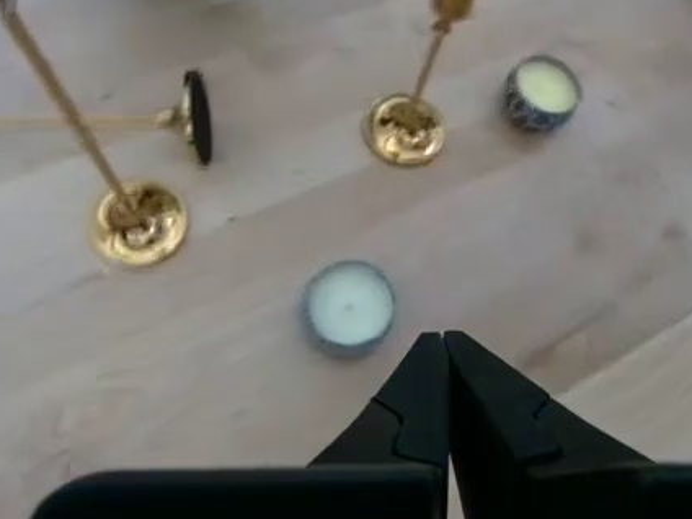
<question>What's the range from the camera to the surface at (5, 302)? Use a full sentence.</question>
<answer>From the viewpoint of this photo, the surface at (5, 302) is 37.0 cm away.</answer>
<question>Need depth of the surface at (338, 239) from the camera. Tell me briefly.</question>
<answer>The camera depth at the surface at (338, 239) is 40.1 cm.</answer>
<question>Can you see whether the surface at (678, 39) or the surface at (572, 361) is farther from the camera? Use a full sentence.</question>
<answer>Of the surface at (678, 39) and the surface at (572, 361), the more distant from the viewpoint is the surface at (678, 39).</answer>
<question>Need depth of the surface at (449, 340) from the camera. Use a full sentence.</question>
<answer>Measured from the camera, the surface at (449, 340) is 10.0 cm away.</answer>
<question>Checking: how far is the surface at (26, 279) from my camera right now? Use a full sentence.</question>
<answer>In this image, the depth of the surface at (26, 279) is roughly 37.5 cm.</answer>
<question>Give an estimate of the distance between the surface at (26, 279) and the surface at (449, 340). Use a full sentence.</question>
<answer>The surface at (26, 279) and the surface at (449, 340) sit about 36.3 cm from each other.</answer>
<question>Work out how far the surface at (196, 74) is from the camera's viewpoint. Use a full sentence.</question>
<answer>The photo places the surface at (196, 74) at a depth of 37.3 cm.</answer>
